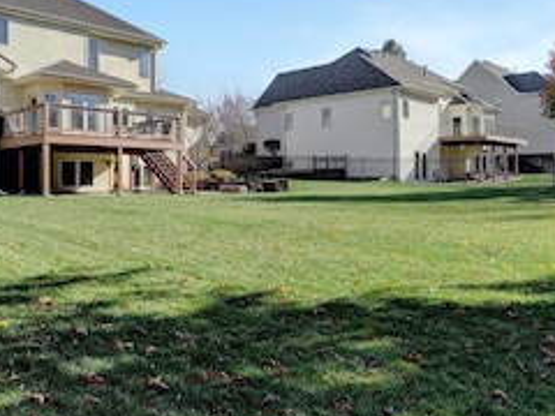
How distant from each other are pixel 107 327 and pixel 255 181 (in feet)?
75.8

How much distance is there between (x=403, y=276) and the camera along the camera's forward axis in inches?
285

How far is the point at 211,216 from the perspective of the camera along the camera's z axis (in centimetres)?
1389

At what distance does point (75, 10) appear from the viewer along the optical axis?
27.2 m

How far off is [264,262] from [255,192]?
17932 mm

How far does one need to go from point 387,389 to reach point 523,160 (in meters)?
51.0

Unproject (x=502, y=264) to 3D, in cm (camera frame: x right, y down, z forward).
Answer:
(270, 64, 812)

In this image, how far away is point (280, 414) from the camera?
3580 mm

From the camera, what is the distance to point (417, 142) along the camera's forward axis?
3770cm

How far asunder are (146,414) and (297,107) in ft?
128

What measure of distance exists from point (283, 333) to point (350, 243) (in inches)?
192

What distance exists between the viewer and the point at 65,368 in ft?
13.5

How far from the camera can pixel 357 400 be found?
3.81 metres

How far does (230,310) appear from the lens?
5.61 m

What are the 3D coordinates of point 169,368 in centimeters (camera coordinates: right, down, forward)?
(-69, 100, 420)

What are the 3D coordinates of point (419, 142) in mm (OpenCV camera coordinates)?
(8144, -3976, 37933)

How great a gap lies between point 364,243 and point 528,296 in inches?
139

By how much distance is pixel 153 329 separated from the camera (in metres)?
5.03
